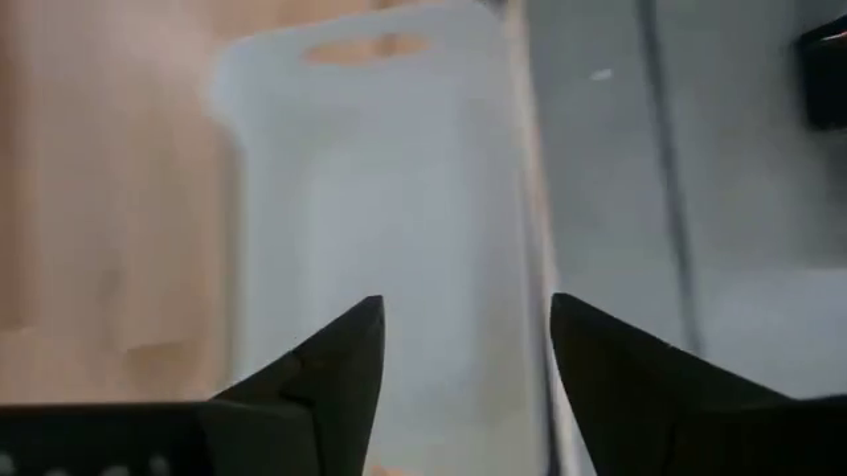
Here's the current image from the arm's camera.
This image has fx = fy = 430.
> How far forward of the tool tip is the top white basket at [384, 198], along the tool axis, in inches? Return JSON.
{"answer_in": 8.4}
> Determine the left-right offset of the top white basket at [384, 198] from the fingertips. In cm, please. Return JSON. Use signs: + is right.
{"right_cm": -4.6}
